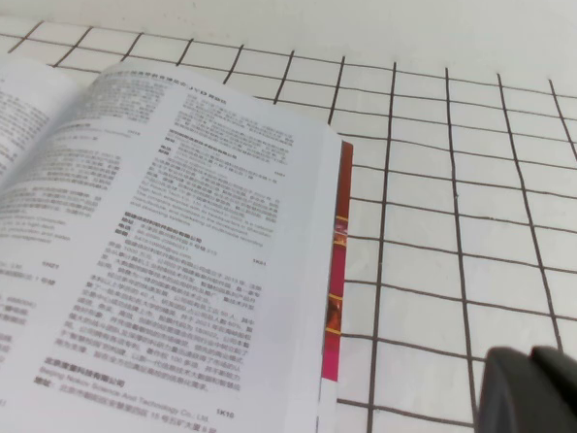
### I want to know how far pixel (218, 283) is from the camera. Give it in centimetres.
32.0

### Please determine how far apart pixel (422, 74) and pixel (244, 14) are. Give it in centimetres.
17.9

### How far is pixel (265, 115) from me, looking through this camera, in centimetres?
45.0

